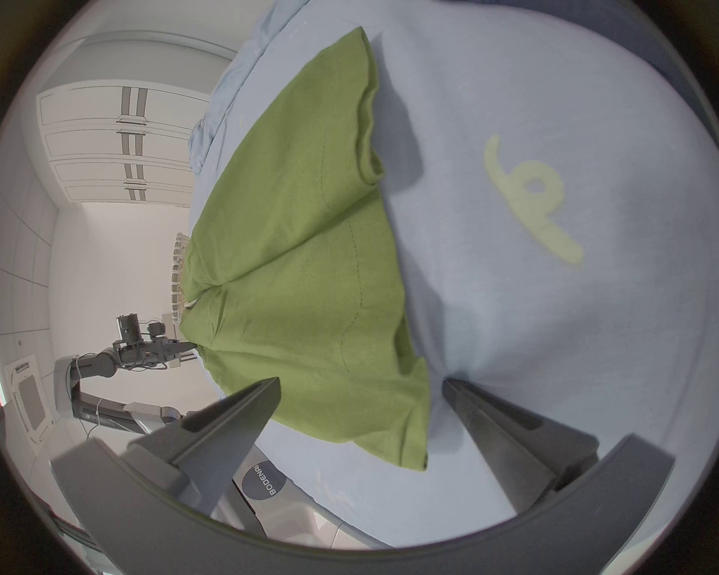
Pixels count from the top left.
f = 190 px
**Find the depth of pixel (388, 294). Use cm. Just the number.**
8.2

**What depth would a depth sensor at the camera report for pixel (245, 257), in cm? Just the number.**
15.0

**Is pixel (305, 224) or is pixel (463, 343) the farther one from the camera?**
pixel (305, 224)

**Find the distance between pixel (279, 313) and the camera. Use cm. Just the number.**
13.0

